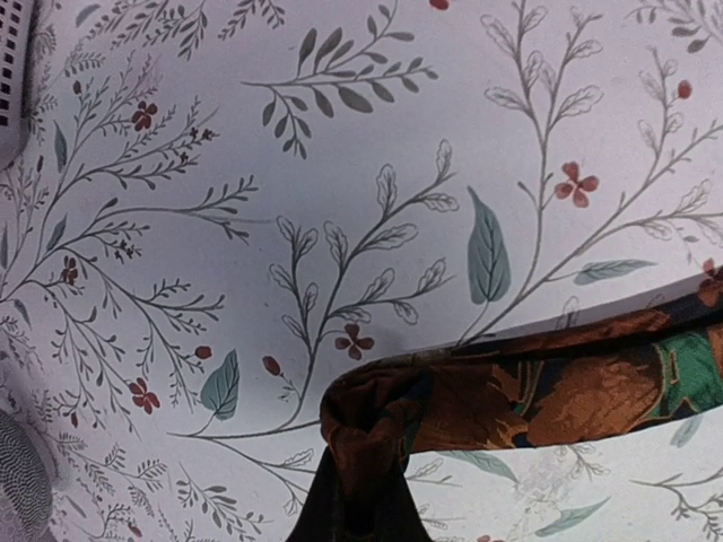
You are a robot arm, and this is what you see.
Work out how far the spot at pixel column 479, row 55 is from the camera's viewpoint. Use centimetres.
About 10.6 centimetres
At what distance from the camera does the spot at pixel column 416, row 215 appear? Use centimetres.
About 11.7 centimetres
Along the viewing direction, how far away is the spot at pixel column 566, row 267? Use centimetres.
About 10.7 centimetres
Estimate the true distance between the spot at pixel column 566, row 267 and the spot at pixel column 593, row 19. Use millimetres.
About 85 millimetres
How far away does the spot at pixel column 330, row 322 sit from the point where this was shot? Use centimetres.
About 12.7 centimetres
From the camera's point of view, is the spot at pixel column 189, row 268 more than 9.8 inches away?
No
